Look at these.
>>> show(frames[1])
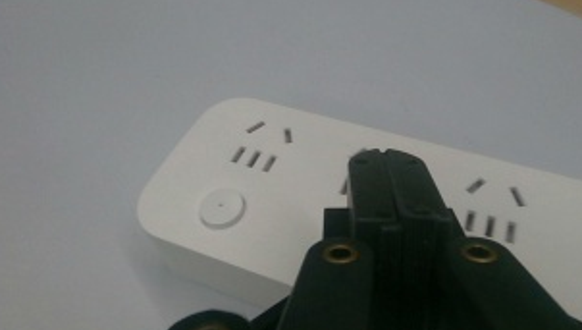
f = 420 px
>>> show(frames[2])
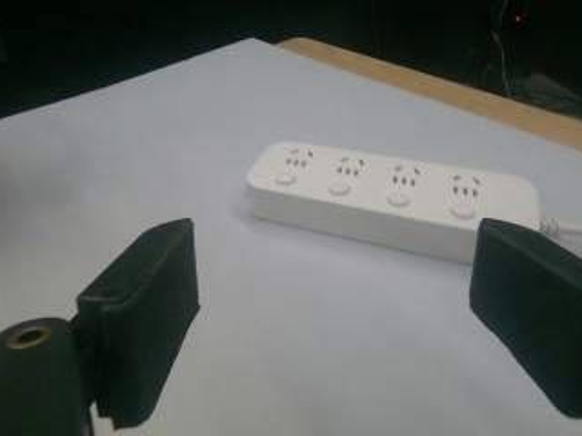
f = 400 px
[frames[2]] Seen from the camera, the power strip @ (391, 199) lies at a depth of 26.9 centimeters.
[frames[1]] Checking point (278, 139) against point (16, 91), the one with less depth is point (278, 139).
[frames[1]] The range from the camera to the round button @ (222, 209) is 14.1 centimeters.
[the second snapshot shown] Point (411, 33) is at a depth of 164.2 centimeters.
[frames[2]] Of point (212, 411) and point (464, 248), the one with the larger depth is point (464, 248).
